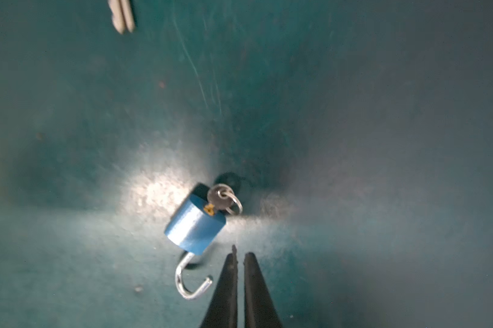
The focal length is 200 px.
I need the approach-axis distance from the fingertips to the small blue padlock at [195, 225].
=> Something like 2 cm.
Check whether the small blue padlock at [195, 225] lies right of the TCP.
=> no
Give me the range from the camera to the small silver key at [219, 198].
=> About 11 cm.
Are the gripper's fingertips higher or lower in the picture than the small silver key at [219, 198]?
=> The gripper's fingertips are lower in the picture.
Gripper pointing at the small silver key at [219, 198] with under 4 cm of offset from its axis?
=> yes
